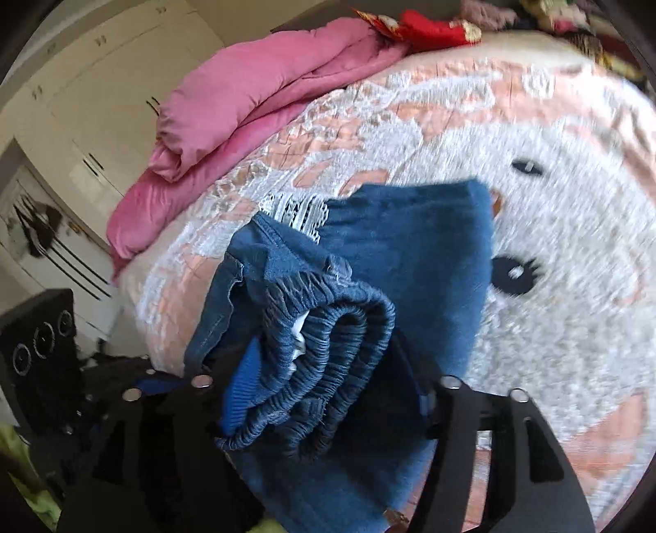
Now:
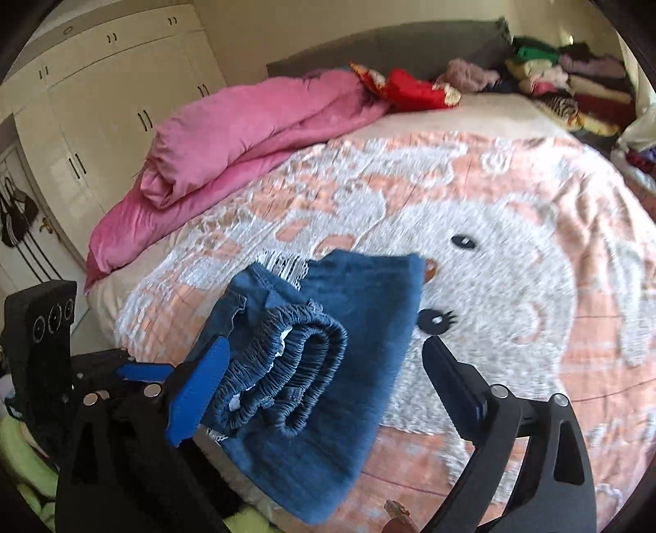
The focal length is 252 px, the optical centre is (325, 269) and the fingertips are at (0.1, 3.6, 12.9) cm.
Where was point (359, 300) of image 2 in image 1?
[404, 249]
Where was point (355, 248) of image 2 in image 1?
[391, 182]
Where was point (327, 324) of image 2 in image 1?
[362, 300]
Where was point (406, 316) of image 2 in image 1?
[474, 268]
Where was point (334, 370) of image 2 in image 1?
[372, 367]
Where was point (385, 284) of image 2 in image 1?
[438, 223]
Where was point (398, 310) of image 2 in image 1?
[462, 259]
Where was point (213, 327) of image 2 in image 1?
[214, 305]
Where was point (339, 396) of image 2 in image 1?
[381, 399]
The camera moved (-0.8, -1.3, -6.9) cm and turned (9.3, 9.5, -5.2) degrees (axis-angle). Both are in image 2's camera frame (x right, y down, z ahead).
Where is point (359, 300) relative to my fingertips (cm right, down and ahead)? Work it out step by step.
Same point in image 1: (404, 249)
Lens distortion: small
With the camera's turn undone = (404, 249) rotated by (-9.3, -9.5, 5.2) degrees = (360, 295)
Parallax in y = 295 − 300 = -5 px, too small to triangulate
Estimated depth ≈ 21.4 cm
Right of the camera = (x − centre x) × depth / focal length = (359 − 325) × 21.4 / 252 = 2.9 cm
Down from the camera = (y − centre y) × depth / focal length = (300 − 269) × 21.4 / 252 = 2.6 cm
From the fingertips = (right, down, depth) − fingertips = (2.9, 2.6, 21.4) − (0.1, 3.6, 12.9) = (2.8, -1.0, 8.5) cm
If I closed now, would that point be between the fingertips? no
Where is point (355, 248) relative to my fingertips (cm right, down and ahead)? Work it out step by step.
Same point in image 1: (391, 182)
Lens distortion: too large to triangulate
Estimated depth ≈ 29.8 cm
Right of the camera = (x − centre x) × depth / focal length = (355 − 325) × 29.8 / 252 = 3.5 cm
Down from the camera = (y − centre y) × depth / focal length = (248 − 269) × 29.8 / 252 = -2.5 cm
From the fingertips = (right, down, depth) − fingertips = (3.5, -2.5, 29.8) − (0.1, 3.6, 12.9) = (3.4, -6.1, 16.9) cm
If I closed now, would that point be between the fingertips? no
